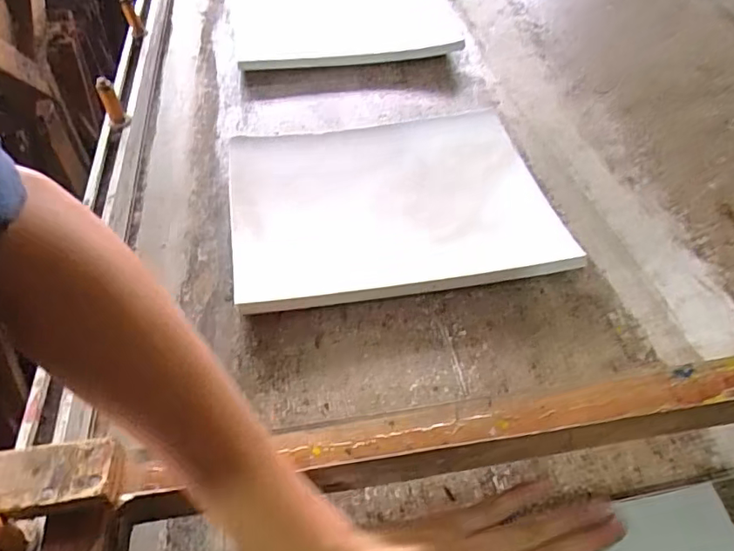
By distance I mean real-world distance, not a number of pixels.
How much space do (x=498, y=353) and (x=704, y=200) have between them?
26.9 centimetres

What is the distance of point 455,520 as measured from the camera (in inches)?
11.28

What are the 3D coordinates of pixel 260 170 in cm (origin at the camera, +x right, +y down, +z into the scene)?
(-9.9, -9.7, 50.3)

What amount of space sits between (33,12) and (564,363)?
1475mm

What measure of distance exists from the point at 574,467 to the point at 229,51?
23.73 inches

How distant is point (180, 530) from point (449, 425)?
0.165 m

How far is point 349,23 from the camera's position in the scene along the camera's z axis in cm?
106.1

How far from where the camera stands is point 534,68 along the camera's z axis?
2.118 feet

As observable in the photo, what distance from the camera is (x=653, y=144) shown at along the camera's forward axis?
544mm

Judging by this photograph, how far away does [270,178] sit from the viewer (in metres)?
0.494

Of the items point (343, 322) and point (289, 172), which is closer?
point (343, 322)

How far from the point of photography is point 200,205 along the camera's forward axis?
493 millimetres

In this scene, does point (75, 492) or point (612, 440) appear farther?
point (612, 440)

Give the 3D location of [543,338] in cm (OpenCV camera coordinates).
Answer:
(12.7, 4.6, 39.1)

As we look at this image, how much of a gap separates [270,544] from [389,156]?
0.357 metres

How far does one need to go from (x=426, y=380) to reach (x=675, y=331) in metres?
0.189

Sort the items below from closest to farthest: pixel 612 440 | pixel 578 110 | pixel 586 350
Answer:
pixel 612 440 < pixel 586 350 < pixel 578 110

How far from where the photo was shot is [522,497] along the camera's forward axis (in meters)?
0.294

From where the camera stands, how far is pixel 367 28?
1095mm

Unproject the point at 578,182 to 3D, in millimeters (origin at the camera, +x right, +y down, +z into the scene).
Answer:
(197, -87, 505)

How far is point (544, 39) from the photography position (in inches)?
27.49

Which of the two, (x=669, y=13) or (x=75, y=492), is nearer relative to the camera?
(x=75, y=492)

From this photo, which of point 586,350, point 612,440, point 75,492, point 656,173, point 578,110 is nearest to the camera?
point 75,492
